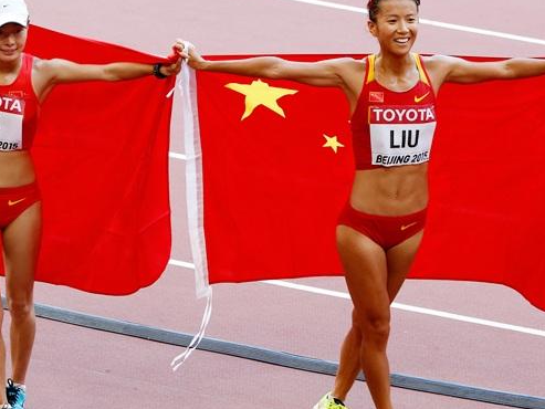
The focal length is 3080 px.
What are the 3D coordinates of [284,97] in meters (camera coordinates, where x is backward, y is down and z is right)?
(-16.68, -0.58, 0.07)

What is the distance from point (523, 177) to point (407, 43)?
2183 mm

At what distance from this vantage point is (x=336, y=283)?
67.6 feet

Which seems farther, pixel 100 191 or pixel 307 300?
pixel 307 300

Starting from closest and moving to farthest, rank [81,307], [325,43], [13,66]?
[13,66], [81,307], [325,43]

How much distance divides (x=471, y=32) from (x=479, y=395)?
14.0 m

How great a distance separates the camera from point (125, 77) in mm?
15653

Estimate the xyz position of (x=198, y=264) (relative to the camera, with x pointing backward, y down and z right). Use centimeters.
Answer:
(-1682, 33, -40)

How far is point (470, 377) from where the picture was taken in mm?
17742

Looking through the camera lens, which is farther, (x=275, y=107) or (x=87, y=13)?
(x=87, y=13)

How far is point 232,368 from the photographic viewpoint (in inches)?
700

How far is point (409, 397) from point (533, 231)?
4.07 feet

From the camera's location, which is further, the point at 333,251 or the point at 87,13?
the point at 87,13

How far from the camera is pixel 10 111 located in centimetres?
1526

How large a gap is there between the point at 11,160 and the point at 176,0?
1668cm

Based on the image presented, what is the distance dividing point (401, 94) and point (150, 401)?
113 inches

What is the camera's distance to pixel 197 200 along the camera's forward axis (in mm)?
16685

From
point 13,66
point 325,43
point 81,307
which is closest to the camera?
point 13,66

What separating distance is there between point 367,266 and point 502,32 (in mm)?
15942

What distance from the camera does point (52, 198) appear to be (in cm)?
1704

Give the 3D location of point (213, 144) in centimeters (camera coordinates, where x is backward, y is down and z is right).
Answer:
(-1667, -33, -32)

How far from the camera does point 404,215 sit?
50.3ft

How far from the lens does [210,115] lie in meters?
16.6
